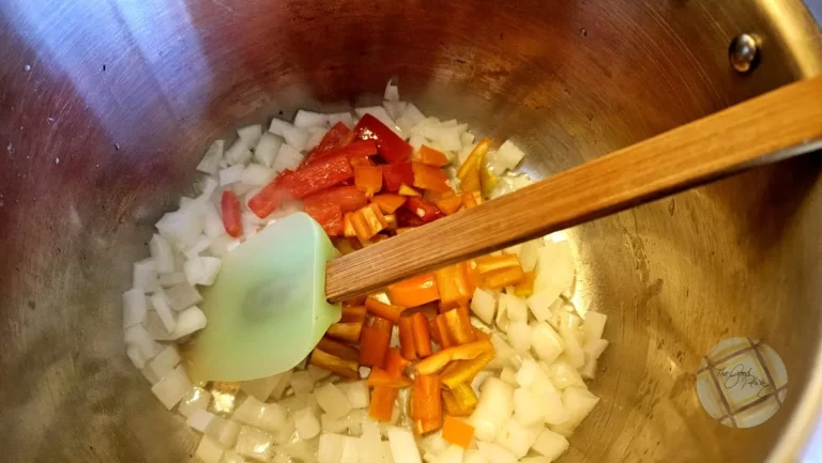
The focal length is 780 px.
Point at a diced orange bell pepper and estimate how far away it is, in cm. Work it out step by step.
Pixel: (453, 356)
Edge pixels: (414, 368), (492, 344)
Size in the image = √((492 - 414)² + (368 - 344)²) = 82 px
Physical size ≈ 3.3 cm
Depth = focal length · physical size / size in the image = 780 · 3.3 / 82 = 31.4 cm
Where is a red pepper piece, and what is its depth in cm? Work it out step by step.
Pixel: (383, 139)
Edge pixels: (360, 121), (407, 158)
Size in the image = √((407 - 360)² + (158 - 121)²) = 60 px
Physical size ≈ 2.7 cm
Depth = focal length · physical size / size in the image = 780 · 2.7 / 60 = 35.1 cm
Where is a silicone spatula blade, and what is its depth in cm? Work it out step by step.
Pixel: (265, 305)
Edge pixels: (216, 380), (317, 224)
Size in the image = √((317 - 216)² + (380 - 224)²) = 186 px
Physical size ≈ 7.4 cm
Depth = focal length · physical size / size in the image = 780 · 7.4 / 186 = 31.0 cm
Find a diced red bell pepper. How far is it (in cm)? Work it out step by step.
Pixel: (346, 152)
Edge pixels: (300, 166), (376, 147)
Size in the image = √((376 - 300)² + (166 - 147)²) = 78 px
Physical size ≈ 3.5 cm
Depth = focal length · physical size / size in the image = 780 · 3.5 / 78 = 35.0 cm
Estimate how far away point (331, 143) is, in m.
0.356
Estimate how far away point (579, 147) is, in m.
0.340
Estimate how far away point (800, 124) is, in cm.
21.0
